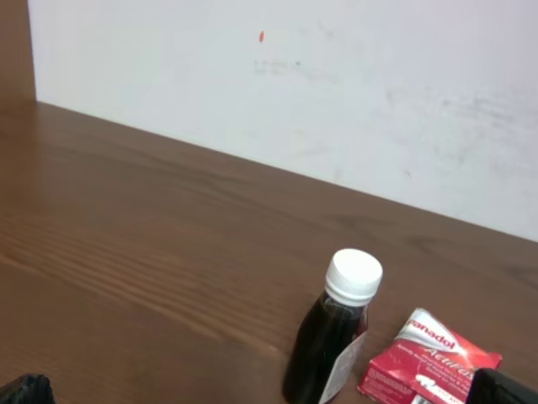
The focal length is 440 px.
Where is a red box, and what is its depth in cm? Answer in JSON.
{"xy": [418, 377], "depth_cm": 28.6}
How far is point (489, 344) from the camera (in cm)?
38.2
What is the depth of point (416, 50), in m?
0.506
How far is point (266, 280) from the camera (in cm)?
40.7
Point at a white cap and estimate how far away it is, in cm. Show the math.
Location: (352, 278)
Endpoints: (343, 302), (363, 251)
Size in pixels = sqrt((363 - 343)^2 + (302 - 251)^2) = 55 px
True size ≈ 3.2 cm
Depth = focal length * true size / size in pixels = 440 * 3.2 / 55 = 25.6 cm
